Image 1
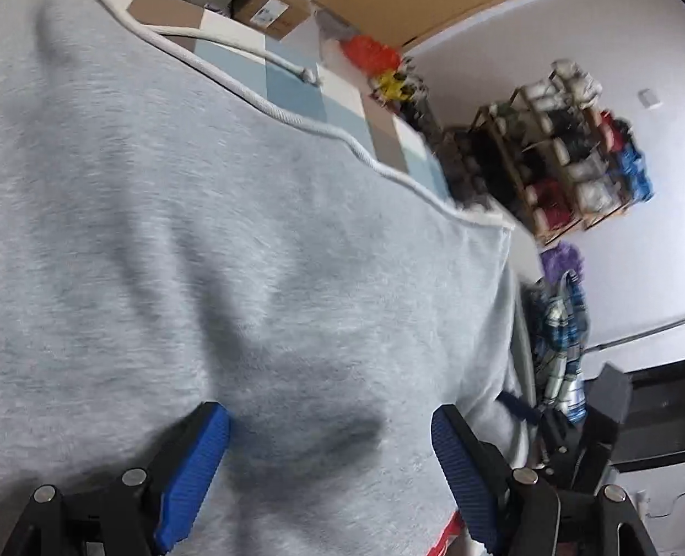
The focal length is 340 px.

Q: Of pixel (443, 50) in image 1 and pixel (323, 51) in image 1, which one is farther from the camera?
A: Pixel (443, 50) in image 1 is the farther one.
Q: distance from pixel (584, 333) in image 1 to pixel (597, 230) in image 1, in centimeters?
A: About 113.3 centimetres.
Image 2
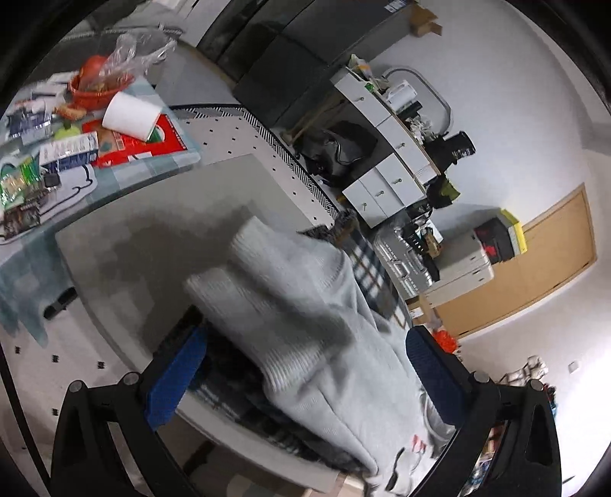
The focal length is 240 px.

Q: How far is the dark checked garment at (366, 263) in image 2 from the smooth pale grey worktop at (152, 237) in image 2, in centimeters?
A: Somewhere around 19.1 centimetres.
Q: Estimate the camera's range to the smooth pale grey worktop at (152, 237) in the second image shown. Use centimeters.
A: It's about 18.0 centimetres away.
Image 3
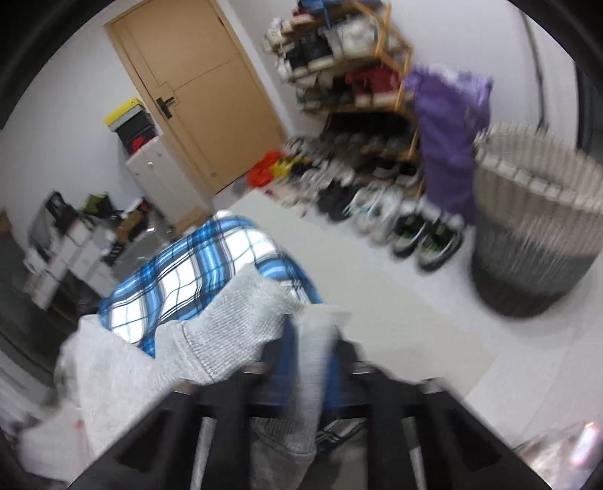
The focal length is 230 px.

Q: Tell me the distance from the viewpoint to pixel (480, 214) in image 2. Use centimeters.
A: About 143.7 centimetres from the camera.
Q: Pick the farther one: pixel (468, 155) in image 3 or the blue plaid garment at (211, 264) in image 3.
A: Pixel (468, 155) in image 3, it's more distant.
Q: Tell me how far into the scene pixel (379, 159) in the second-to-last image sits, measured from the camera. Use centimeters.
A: Its depth is about 130.6 centimetres.
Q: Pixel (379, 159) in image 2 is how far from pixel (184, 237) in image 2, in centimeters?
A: They're about 137.9 centimetres apart.
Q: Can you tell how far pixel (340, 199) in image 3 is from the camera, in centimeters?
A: The depth is 100.5 centimetres.
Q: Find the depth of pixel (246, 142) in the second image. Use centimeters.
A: 119.8 centimetres, roughly.
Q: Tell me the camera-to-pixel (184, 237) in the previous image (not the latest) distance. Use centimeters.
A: It's roughly 20.4 centimetres from the lens.
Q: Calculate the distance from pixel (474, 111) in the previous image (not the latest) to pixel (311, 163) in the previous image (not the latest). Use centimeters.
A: ~129.9 centimetres
